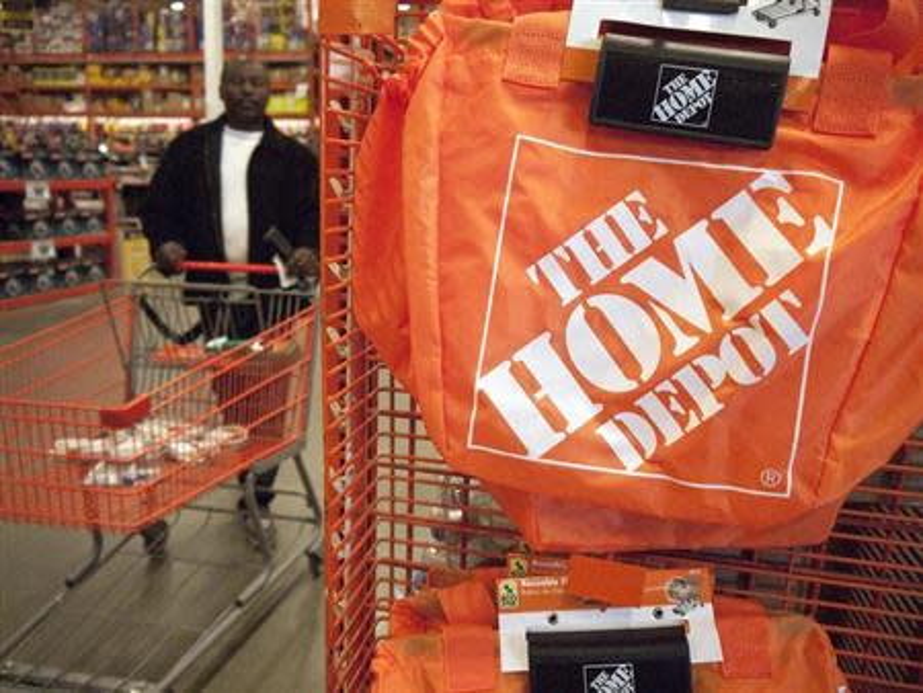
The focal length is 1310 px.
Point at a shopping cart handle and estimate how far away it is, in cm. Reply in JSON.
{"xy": [228, 267], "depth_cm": 385.0}
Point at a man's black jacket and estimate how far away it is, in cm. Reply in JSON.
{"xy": [202, 195], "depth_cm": 461.5}
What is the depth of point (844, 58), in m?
2.035
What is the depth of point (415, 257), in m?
2.113
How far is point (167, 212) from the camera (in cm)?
466.5
